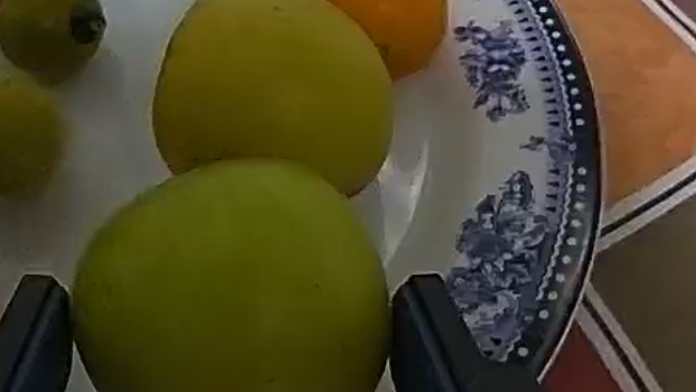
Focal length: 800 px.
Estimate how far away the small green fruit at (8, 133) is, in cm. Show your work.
Real span ≈ 3.0 cm
Endpoints: (1, 72), (17, 200)
Span in the image = √((17 - 1)² + (200 - 72)²) = 129 px
Depth = focal length × real span / span in the image = 800 × 3.0 / 129 = 18.6 cm
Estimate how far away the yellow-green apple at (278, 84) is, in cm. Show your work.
Real span ≈ 4.7 cm
Endpoints: (160, 69), (393, 99)
Span in the image = √((393 - 160)² + (99 - 69)²) = 235 px
Depth = focal length × real span / span in the image = 800 × 4.7 / 235 = 16.0 cm
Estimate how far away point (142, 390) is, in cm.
10.8
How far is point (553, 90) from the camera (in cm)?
17.7
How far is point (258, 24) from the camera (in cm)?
15.3
